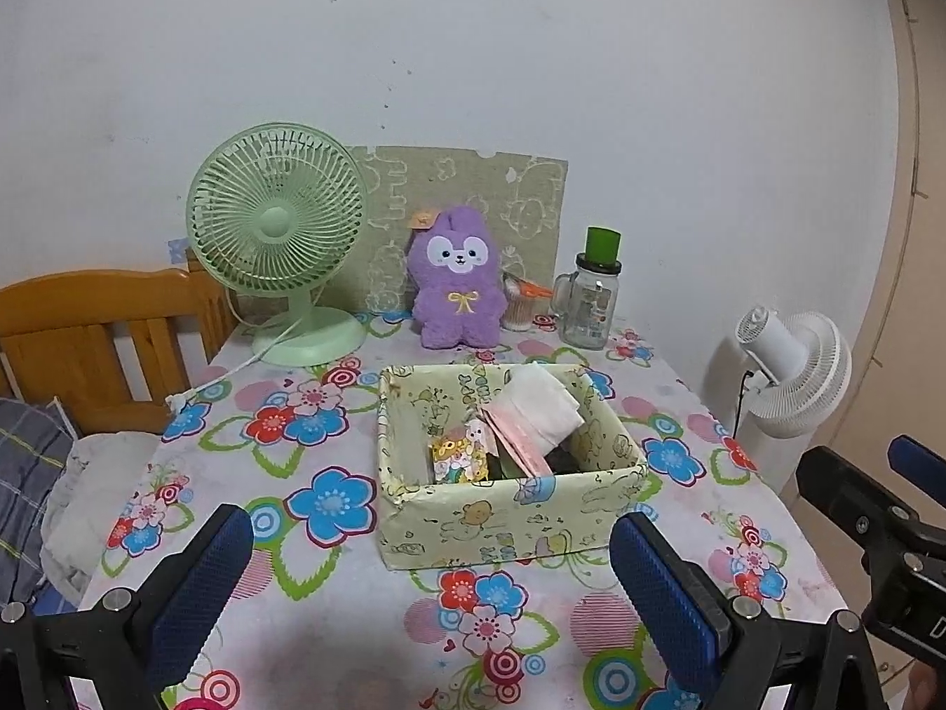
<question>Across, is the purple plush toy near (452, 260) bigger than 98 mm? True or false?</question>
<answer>True</answer>
